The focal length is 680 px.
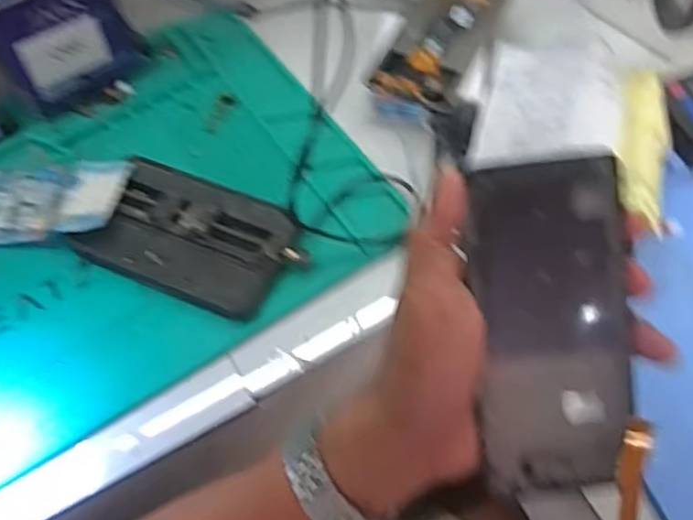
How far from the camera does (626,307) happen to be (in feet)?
1.03

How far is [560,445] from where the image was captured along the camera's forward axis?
0.32 meters

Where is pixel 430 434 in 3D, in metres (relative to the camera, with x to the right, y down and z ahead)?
(0.039, 0.080, 0.312)

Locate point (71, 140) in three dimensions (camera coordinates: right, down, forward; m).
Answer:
(-0.217, -0.094, 0.544)

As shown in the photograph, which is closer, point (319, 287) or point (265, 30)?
point (319, 287)

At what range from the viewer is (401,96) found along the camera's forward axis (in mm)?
520

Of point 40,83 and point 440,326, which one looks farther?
point 40,83

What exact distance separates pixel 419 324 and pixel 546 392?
7.5cm

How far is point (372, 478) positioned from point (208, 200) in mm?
244

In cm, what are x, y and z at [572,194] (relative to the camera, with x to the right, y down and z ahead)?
(10.2, -2.9, 30.7)

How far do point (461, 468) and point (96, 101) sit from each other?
0.41 m

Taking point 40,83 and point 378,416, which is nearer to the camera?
point 378,416

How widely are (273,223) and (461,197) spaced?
20.3cm

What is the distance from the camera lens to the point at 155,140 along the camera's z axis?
0.54 meters

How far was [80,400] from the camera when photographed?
0.43 m

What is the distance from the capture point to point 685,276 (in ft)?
1.52

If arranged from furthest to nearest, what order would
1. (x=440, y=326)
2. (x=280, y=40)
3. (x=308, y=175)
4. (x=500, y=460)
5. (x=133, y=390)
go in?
(x=280, y=40) → (x=308, y=175) → (x=133, y=390) → (x=500, y=460) → (x=440, y=326)

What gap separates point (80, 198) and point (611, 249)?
362 mm

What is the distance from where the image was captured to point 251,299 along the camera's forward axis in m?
0.46

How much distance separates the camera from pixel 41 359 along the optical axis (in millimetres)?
450

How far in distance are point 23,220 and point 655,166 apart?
0.45m

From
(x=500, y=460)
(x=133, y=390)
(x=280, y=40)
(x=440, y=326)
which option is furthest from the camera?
(x=280, y=40)

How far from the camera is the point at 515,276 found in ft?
1.03
